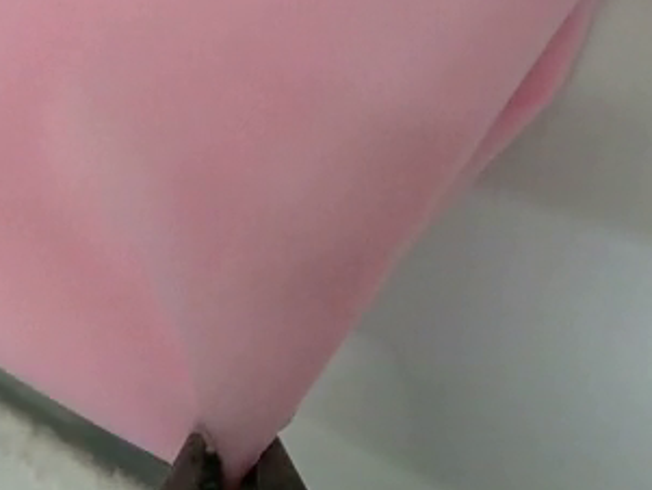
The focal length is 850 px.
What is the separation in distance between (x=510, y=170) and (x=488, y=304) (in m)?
0.03

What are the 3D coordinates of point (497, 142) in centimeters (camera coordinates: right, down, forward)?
(3.6, -2.1, 18.7)

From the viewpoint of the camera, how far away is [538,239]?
192 millimetres

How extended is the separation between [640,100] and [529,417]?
7.8 centimetres

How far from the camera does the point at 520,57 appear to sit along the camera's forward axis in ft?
0.58

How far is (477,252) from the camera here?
200 mm

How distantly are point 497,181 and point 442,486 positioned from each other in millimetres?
85

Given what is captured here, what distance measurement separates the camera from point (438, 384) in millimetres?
216

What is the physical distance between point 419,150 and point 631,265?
0.165 feet

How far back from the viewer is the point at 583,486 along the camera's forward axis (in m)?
0.21

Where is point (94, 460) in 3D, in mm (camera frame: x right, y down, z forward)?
(-82, 76, 291)

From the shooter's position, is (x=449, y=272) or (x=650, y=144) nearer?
(x=650, y=144)

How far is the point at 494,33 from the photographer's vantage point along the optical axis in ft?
0.58

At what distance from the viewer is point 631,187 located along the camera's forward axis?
7.07 inches

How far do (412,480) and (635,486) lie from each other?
0.06m

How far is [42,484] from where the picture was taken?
30.8 centimetres

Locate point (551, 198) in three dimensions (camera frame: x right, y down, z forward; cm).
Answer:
(4.7, -0.9, 18.8)

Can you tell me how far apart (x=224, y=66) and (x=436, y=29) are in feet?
0.15

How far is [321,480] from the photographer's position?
0.25m
